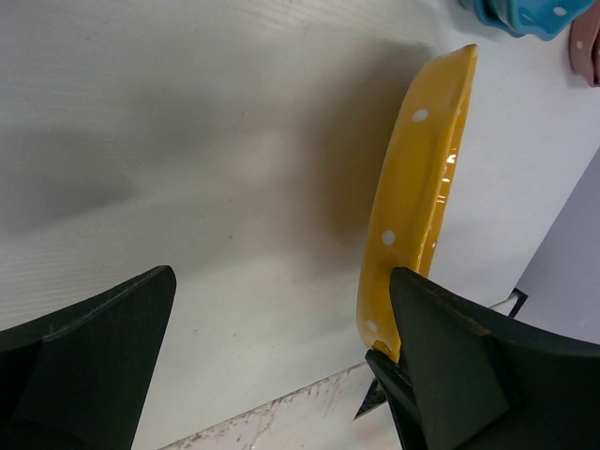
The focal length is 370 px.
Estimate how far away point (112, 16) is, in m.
0.136
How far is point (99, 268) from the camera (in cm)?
18.4
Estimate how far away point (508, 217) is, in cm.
46.3
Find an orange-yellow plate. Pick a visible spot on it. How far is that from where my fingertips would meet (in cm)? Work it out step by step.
Where the fingertips would meet: at (282, 272), depth ≈ 14.9 cm
Orange-yellow plate: at (412, 187), depth ≈ 15.8 cm
Forward = object depth - fingertip depth = 15.8 - 14.9 = 0.9 cm
Right of the fingertips ≈ 5.6 cm
Down from the fingertips ≈ -3.6 cm
Straight-line distance = sqrt(forward^2 + right^2 + down^2) = sqrt(0.9^2 + 5.6^2 + (-3.6)^2) = 6.7 cm
